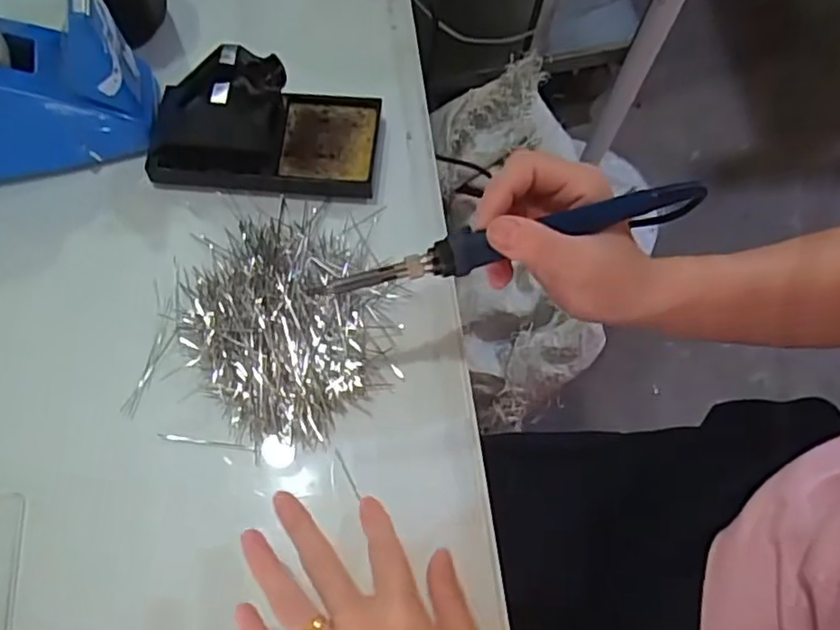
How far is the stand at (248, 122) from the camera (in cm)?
43.0
